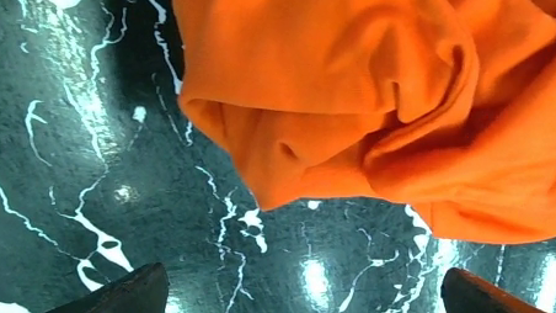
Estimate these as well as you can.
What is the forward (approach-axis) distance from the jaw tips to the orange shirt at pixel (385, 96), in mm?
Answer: Approx. 44 mm.
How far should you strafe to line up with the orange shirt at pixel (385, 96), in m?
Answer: Roughly 0.025 m to the right.
